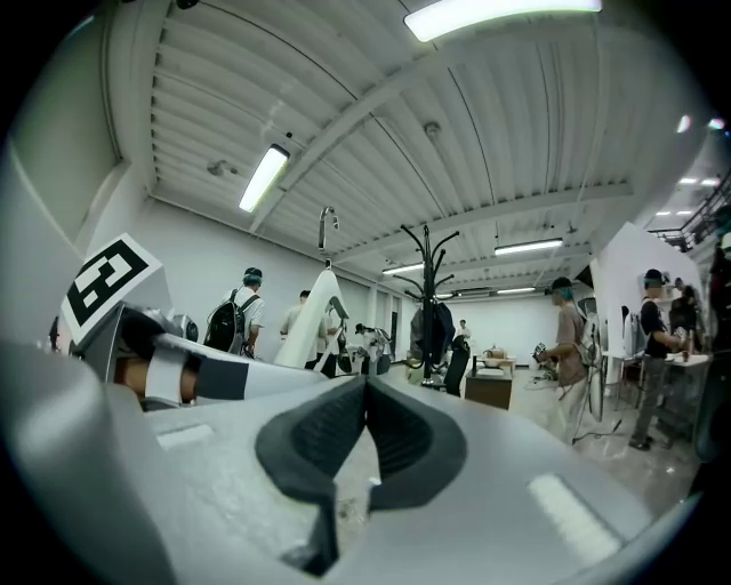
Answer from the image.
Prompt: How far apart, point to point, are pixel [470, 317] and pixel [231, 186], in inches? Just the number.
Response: 253

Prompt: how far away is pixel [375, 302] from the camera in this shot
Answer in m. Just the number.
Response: 4.87

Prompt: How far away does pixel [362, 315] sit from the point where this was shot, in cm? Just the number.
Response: 494

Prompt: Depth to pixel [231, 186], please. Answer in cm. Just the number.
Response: 197

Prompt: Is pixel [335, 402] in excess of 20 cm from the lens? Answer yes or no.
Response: No

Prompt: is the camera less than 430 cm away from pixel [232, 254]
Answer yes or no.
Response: Yes

